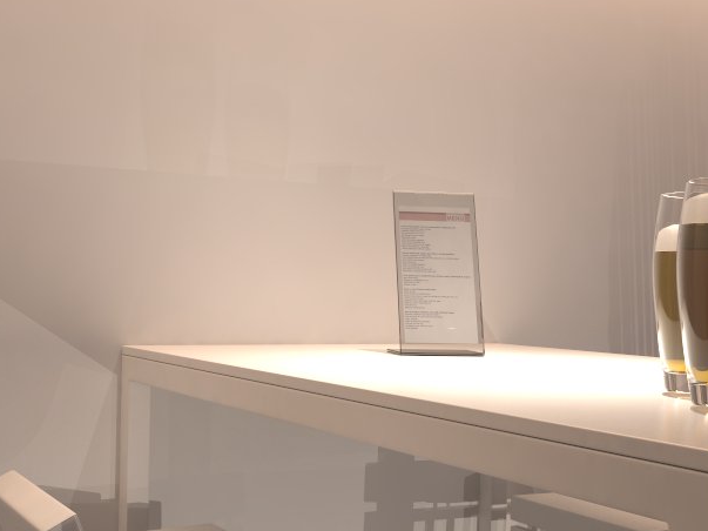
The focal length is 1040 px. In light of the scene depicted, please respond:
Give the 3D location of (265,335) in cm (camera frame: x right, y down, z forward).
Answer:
(-20, 16, 233)

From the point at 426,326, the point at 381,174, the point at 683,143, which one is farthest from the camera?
the point at 683,143

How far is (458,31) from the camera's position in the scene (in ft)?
8.57

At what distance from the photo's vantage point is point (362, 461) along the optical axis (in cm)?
245

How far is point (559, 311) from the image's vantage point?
278cm

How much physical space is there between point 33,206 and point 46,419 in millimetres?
432

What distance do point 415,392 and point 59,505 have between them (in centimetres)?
62

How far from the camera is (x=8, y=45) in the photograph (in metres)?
2.04

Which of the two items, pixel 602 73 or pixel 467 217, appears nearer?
pixel 467 217

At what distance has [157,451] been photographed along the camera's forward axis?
2.19 m

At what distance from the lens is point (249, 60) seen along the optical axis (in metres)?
2.31

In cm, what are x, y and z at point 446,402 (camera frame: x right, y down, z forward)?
(11, 16, 120)

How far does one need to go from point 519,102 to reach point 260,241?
82cm

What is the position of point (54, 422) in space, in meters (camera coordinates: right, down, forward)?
(-0.61, 0.32, 2.07)

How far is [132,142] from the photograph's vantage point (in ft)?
7.11

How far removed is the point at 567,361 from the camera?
6.61 ft

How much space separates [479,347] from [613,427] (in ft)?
3.52

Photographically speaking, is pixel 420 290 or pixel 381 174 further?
pixel 381 174

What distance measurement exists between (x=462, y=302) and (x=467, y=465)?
0.97 metres

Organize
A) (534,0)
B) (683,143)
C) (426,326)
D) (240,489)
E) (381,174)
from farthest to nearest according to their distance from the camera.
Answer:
(683,143), (534,0), (381,174), (240,489), (426,326)

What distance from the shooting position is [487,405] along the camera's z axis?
1.17m

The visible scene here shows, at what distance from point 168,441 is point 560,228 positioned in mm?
1200
